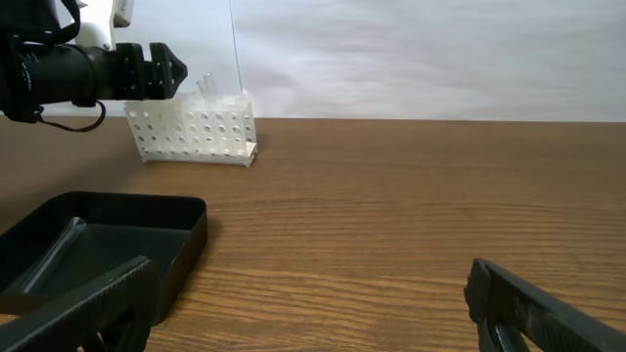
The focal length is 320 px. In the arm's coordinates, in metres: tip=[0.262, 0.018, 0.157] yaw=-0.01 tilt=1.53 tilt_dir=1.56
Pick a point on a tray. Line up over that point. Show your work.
Tray: at (98, 243)
Where the gripper would land: below the picture
Gap right in the picture ≈ -0.243 m
Gap up in the picture ≈ 0.191 m
Picture right, in the arm's axes = (cos(yaw), sin(yaw)) = (cos(-0.01), sin(-0.01)) = (1.000, -0.010)
Picture up, in the arm's axes = (-sin(yaw), cos(yaw)) = (0.010, 1.000)
Move = gap right × picture right + gap up × picture up = -0.243 × (1.000, -0.010) + 0.191 × (0.010, 1.000) = (-0.241, 0.193) m
Target = tip + move = (0.262, 0.018) + (-0.241, 0.193) = (0.021, 0.211) m
Length of the move = √((-0.241)² + 0.193²) = 0.309 m
Lined up before moving (within 0.02 m)? 0.309 ≥ 0.02, so no
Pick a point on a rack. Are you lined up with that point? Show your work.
Rack: at (196, 127)
Where the gripper would land: below the picture
Gap right in the picture ≈ -0.175 m
Gap up in the picture ≈ 0.361 m
Picture right, in the arm's axes = (cos(yaw), sin(yaw)) = (cos(-0.01), sin(-0.01)) = (1.000, -0.010)
Picture up, in the arm's axes = (-sin(yaw), cos(yaw)) = (0.010, 1.000)
Move = gap right × picture right + gap up × picture up = -0.175 × (1.000, -0.010) + 0.361 × (0.010, 1.000) = (-0.171, 0.363) m
Target = tip + move = (0.262, 0.018) + (-0.171, 0.363) = (0.091, 0.381) m
Length of the move = √((-0.171)² + 0.363²) = 0.401 m
Lined up (within 0.02 m)? 0.401 ≥ 0.02, so no
